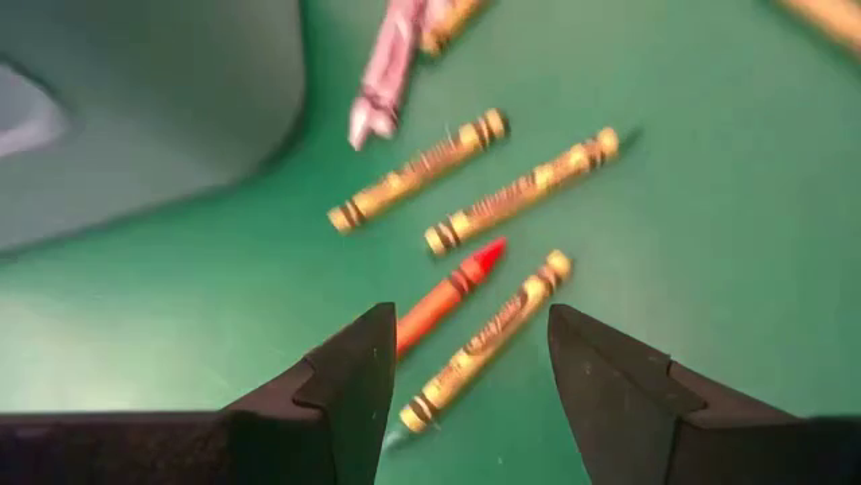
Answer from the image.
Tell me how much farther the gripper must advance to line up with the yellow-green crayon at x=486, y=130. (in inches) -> 3 inches
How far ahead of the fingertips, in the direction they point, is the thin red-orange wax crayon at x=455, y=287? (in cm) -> 4 centimetres
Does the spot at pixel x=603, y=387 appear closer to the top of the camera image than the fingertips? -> no
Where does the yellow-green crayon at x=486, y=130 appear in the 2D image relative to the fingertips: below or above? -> above
